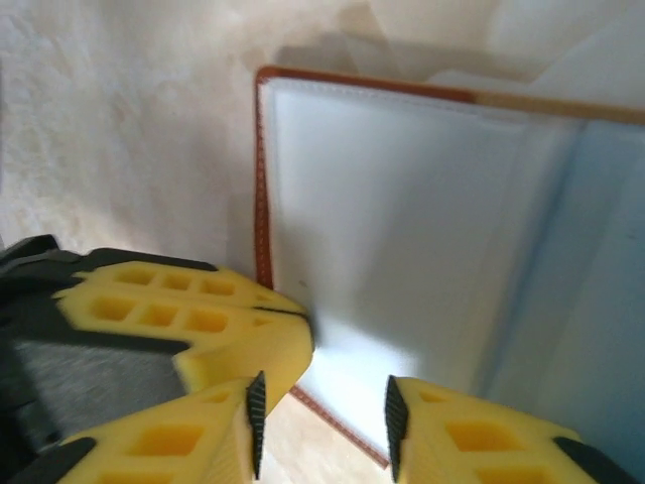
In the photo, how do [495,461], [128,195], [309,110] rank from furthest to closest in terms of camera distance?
[128,195], [309,110], [495,461]

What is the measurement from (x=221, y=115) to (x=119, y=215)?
0.360 feet

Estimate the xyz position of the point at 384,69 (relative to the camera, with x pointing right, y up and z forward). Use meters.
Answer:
(0.014, 0.039, 0.087)

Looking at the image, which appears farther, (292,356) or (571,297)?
(292,356)

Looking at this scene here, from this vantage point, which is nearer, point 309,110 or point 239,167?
point 309,110

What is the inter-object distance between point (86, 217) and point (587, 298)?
25.8cm

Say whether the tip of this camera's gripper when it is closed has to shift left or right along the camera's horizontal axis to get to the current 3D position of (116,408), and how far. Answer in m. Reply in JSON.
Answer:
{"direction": "left", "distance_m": 0.048}

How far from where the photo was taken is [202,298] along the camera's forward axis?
0.111 m

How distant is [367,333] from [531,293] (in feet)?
0.148

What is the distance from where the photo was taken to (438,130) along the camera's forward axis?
8.1cm

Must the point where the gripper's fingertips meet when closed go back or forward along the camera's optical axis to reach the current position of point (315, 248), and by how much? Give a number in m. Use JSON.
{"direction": "forward", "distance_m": 0.021}

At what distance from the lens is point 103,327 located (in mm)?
91

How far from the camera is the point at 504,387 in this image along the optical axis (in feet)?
0.287

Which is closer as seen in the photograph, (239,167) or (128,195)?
(239,167)

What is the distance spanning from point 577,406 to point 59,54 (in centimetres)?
26.0

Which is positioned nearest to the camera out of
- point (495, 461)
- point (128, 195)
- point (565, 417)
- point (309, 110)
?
point (495, 461)

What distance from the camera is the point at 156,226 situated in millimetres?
181

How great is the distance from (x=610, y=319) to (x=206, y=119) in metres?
0.125

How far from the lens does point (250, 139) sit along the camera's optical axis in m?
0.122

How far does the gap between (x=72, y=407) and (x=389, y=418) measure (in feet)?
0.243

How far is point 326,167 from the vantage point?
10.2 centimetres

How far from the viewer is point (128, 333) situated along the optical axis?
9.0 cm

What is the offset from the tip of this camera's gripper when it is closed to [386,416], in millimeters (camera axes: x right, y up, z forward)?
(15, -8, 6)

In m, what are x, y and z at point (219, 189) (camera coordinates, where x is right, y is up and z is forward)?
(-0.036, 0.020, 0.140)

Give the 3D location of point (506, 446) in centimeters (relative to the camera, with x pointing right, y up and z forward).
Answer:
(3.2, -3.4, 6.8)

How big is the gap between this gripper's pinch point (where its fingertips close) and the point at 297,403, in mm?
55

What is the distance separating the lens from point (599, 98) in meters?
0.063
